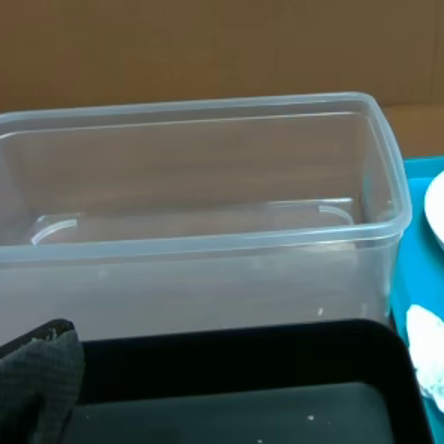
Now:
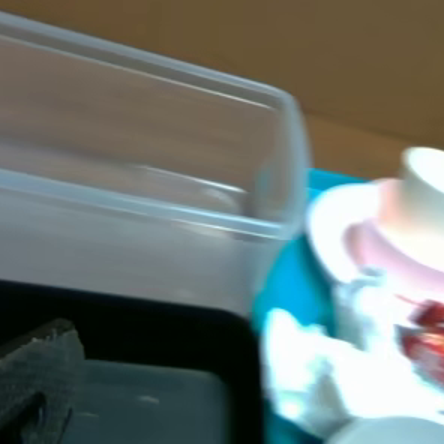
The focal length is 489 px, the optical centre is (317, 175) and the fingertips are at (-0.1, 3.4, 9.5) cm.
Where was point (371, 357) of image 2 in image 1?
out of view
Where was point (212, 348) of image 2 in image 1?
[358, 358]
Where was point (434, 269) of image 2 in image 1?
out of view
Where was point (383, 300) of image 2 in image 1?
out of view
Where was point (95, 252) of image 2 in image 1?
[230, 292]
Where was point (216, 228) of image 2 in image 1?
[334, 243]
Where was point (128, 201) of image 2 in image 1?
[251, 239]
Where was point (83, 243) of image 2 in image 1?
[218, 286]
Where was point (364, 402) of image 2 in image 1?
out of view
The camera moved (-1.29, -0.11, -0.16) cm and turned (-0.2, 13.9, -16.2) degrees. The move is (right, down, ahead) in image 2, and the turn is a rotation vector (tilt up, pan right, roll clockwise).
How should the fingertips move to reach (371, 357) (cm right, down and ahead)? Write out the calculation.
In image 1: out of view, so can't triangulate
Estimated depth ≈ 25.2 cm
Right of the camera = (x - centre x) × depth / focal length = (371 - 317) × 25.2 / 489 = 2.8 cm
Down from the camera = (y - centre y) × depth / focal length = (357 - 175) × 25.2 / 489 = 9.4 cm
Offset = (right, down, depth) - fingertips = (2.8, 9.4, 25.2) - (-0.1, 3.4, 9.5) = (2.9, 6.0, 15.7) cm
Between the fingers? no
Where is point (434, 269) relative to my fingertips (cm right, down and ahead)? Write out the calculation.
In image 1: out of view, so can't triangulate
Estimated depth ≈ 33.8 cm
Right of the camera = (x - centre x) × depth / focal length = (434 - 317) × 33.8 / 489 = 8.1 cm
Down from the camera = (y - centre y) × depth / focal length = (269 - 175) × 33.8 / 489 = 6.5 cm
Offset = (right, down, depth) - fingertips = (8.1, 6.5, 33.8) - (-0.1, 3.4, 9.5) = (8.2, 3.1, 24.3) cm
Between the fingers? no
